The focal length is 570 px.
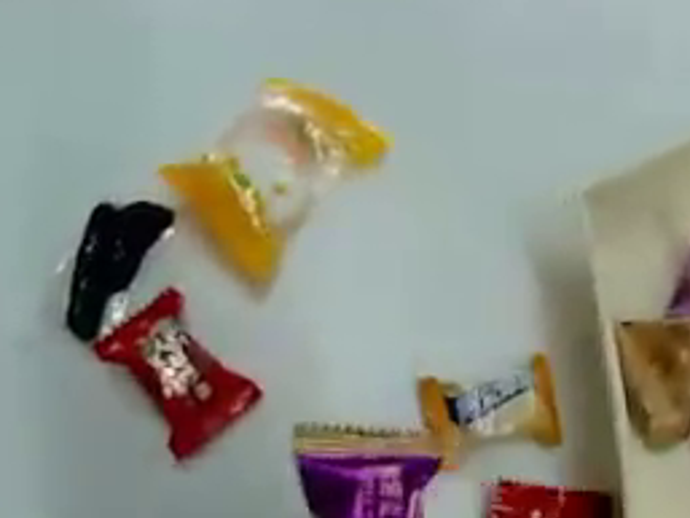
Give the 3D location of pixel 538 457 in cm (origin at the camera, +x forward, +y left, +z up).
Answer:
(15.1, -5.6, -5.6)

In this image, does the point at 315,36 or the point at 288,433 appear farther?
the point at 315,36

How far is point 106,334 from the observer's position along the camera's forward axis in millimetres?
166

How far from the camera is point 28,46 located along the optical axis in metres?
0.250

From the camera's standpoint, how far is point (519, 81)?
0.234m

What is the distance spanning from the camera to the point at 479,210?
0.196 meters

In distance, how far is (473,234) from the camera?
0.625 feet

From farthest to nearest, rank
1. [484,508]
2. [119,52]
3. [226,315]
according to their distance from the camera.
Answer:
[119,52]
[226,315]
[484,508]

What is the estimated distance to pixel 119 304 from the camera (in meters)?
0.172

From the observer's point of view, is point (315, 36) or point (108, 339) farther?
point (315, 36)

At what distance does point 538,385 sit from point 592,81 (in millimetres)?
158

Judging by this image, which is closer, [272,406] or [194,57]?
[272,406]

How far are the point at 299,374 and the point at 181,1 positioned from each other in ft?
0.681

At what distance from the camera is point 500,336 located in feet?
0.562

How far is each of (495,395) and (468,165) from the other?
3.60 inches

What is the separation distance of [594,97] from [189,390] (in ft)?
0.680

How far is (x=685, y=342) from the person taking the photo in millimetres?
143

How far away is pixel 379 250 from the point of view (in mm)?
186

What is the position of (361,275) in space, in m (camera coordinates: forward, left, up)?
(0.181, -0.005, -0.005)

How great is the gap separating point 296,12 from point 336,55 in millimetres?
40

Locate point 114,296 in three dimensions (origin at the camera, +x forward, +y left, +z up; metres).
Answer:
(0.172, 0.074, -0.010)

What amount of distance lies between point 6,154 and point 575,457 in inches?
9.65

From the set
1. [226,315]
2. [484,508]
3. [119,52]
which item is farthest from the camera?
[119,52]
